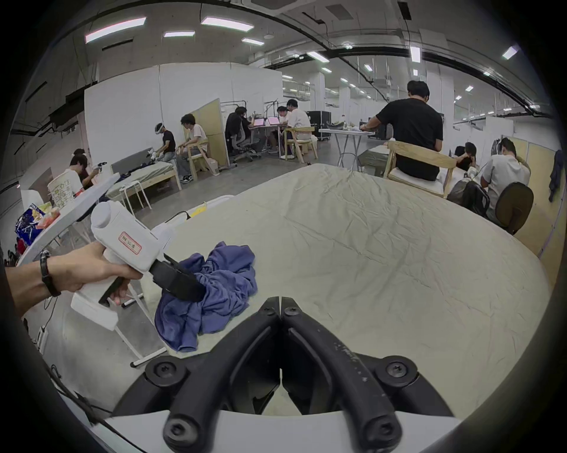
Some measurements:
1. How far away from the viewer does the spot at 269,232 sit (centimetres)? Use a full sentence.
Seen from the camera, the spot at 269,232 lies at a depth of 48.8 centimetres.
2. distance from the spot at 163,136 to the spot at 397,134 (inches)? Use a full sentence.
A straight line from the spot at 163,136 to the spot at 397,134 would be 158.1 inches long.
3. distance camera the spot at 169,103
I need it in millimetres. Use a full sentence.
The depth of the spot at 169,103 is 2738 millimetres.
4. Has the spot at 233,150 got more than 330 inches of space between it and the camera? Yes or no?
No.
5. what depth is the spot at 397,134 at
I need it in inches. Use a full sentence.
The z-distance from the camera to the spot at 397,134 is 35.2 inches.
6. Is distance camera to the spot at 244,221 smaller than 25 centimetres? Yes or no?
No.
